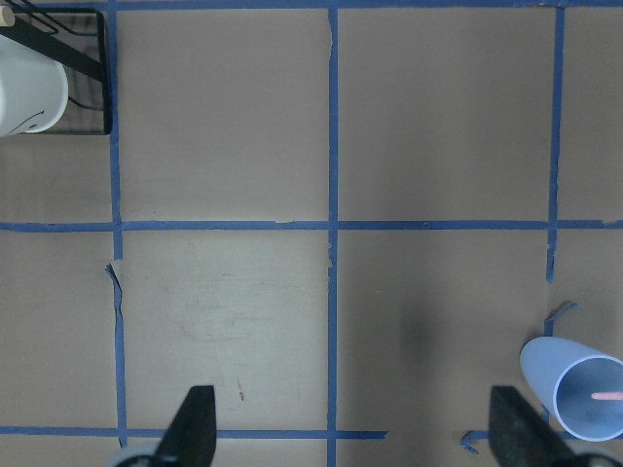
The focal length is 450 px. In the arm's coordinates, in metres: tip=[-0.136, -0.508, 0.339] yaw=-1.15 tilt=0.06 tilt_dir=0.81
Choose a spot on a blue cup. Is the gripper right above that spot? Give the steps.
Blue cup: at (563, 370)
Where the gripper would land: (332, 269)
Error right in the picture ≈ 0.215 m
Error up in the picture ≈ -0.086 m
Picture right, in the arm's axes = (cos(yaw), sin(yaw)) = (cos(-1.15), sin(-1.15)) = (0.408, -0.913)
Picture up, in the arm's axes = (-sin(yaw), cos(yaw)) = (0.913, 0.408)
Move = error right × picture right + error up × picture up = 0.215 × (0.408, -0.913) + (-0.086) × (0.913, 0.408) = (0.009, -0.231) m
Goal = tip + move = (-0.136, -0.508) + (0.009, -0.231) = (-0.127, -0.739) m
Length of the move = √(0.009² + (-0.231)²) = 0.231 m
Lined up (within 0.02 m)? 0.231 ≥ 0.02, so no
